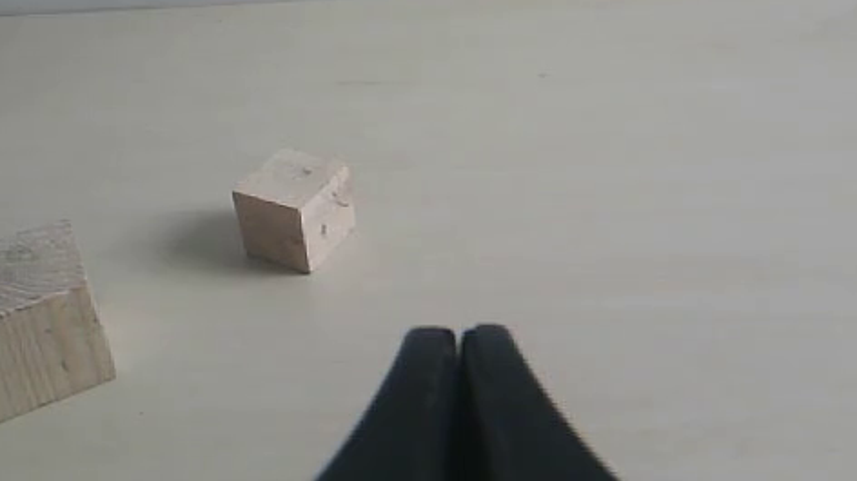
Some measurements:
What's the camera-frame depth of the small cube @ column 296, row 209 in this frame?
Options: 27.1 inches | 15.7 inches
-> 15.7 inches
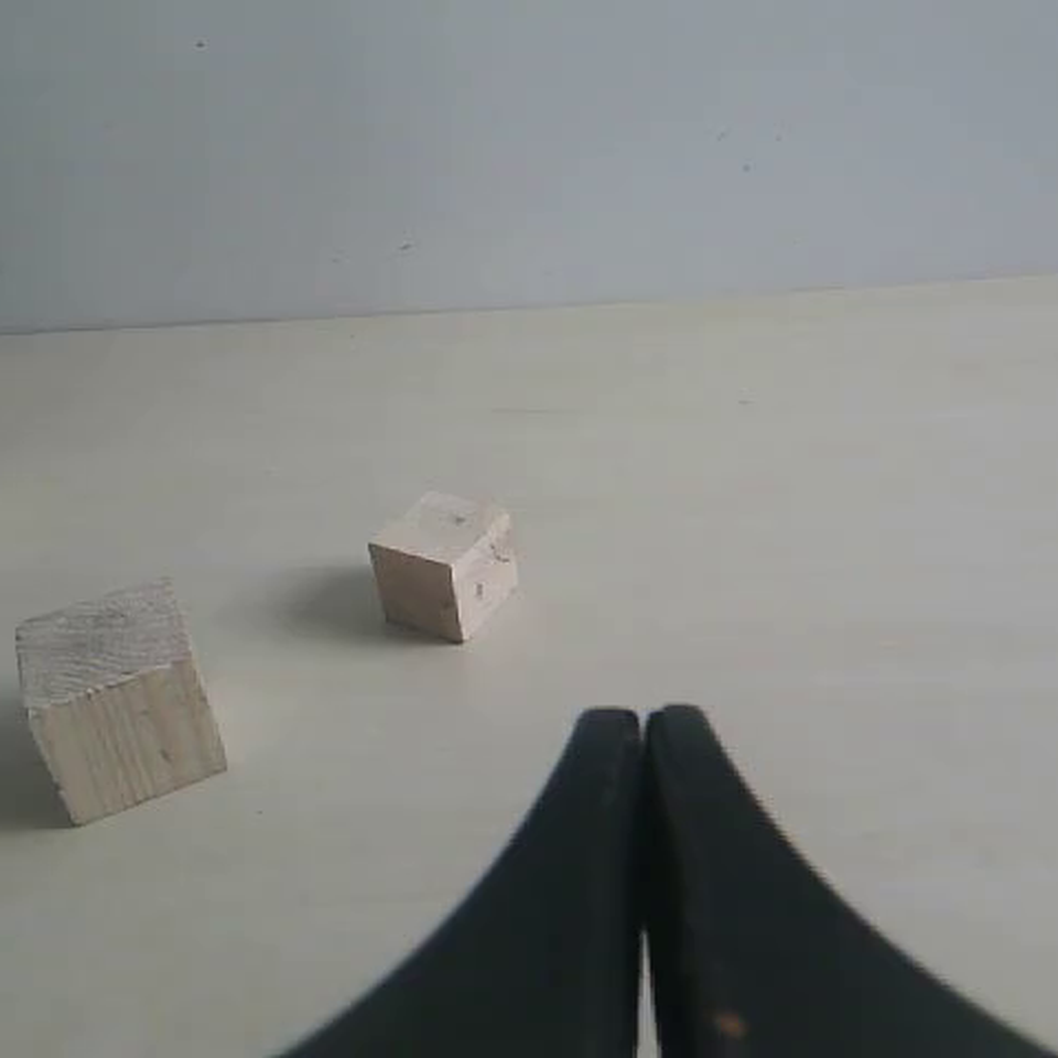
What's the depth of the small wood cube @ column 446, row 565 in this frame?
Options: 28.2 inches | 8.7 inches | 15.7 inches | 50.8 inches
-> 15.7 inches
